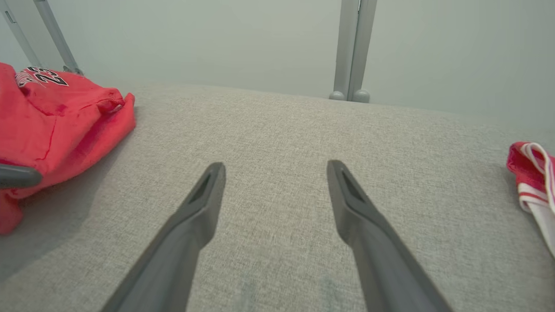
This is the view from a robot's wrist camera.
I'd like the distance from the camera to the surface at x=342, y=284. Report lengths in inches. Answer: approx. 5.9 inches
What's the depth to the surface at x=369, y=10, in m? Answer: approx. 0.525 metres
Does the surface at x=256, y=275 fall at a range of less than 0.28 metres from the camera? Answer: yep
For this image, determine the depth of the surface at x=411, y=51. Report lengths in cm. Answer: approx. 55.0 centimetres
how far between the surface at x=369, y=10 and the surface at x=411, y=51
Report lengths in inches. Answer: approx. 5.0 inches
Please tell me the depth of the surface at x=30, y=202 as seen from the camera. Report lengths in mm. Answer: approx. 208 millimetres
